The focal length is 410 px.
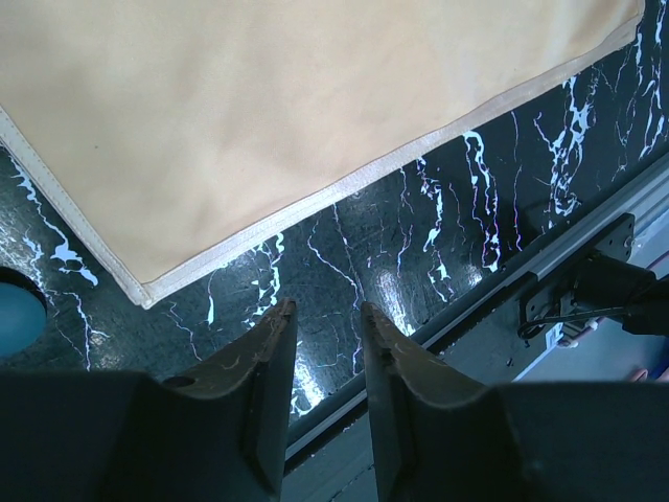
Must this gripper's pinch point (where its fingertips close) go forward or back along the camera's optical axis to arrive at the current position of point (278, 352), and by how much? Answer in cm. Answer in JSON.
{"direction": "back", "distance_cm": 5.5}

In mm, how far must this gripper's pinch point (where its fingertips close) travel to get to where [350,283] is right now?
150

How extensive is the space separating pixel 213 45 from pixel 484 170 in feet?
0.75

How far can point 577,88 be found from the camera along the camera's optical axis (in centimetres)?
36.2

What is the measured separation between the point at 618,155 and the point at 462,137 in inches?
9.67

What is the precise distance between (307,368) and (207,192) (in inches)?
6.00

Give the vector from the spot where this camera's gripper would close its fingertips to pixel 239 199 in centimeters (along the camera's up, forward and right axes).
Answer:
(5.1, 8.3, -5.3)

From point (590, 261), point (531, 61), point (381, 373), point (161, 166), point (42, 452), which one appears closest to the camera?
point (42, 452)

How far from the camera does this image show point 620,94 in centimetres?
40.0

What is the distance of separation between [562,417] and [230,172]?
0.706ft

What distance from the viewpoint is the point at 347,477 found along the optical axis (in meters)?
0.37

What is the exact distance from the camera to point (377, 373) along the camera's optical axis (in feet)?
0.29

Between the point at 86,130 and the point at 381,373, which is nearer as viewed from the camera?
the point at 381,373

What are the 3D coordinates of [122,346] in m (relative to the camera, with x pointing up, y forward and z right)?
(-0.051, 0.227, -0.119)

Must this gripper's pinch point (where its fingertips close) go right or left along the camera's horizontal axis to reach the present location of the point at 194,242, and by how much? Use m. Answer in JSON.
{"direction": "left", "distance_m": 0.077}

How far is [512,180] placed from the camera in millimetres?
357

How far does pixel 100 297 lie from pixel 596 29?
431 millimetres

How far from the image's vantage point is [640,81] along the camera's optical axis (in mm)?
410

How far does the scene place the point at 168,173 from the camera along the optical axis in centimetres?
20.9

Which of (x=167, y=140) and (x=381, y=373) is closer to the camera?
(x=381, y=373)

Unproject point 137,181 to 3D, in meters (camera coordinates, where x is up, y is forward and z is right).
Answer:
(0.037, 0.203, -0.099)

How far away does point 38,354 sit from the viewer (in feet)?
0.67

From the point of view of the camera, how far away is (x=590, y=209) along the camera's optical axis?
443 millimetres

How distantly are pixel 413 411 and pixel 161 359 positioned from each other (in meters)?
0.23

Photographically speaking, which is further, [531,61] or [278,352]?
[531,61]

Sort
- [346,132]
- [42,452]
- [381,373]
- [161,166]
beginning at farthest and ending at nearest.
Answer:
[346,132] → [161,166] → [381,373] → [42,452]

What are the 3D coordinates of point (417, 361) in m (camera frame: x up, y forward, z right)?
(-0.023, 0.088, 0.018)
